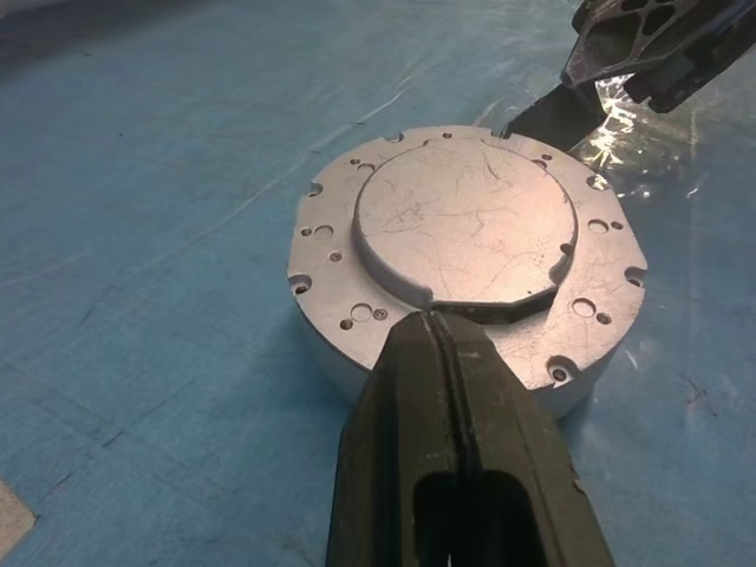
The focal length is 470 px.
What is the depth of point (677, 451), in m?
0.12
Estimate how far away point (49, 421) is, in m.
0.13
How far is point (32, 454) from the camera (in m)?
0.12
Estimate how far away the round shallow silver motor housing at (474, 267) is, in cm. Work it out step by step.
Actual size ≈ 8.9 cm
Endpoints: (291, 251), (642, 283)
Size in pixels = √((642 − 291)² + (283 − 251)²) = 352 px
Distance = focal length × actual size ÷ size in pixels = 470 × 8.9 ÷ 352 = 11.9 cm
